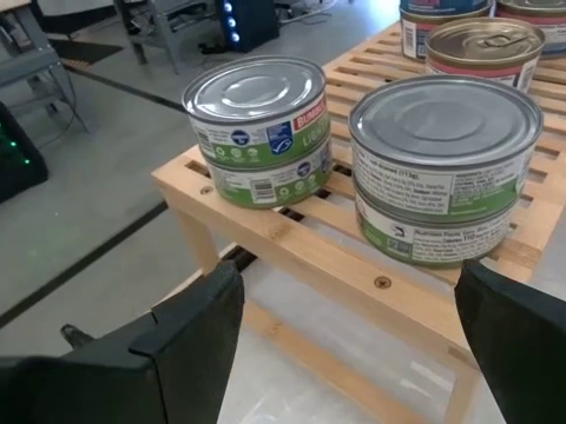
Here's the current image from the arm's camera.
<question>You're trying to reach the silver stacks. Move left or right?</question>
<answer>Looks like right.</answer>
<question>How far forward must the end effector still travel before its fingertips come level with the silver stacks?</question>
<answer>It's 5.1 centimeters.</answer>
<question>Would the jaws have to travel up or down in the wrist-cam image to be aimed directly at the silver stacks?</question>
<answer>Head up to aim at the silver stacks.</answer>
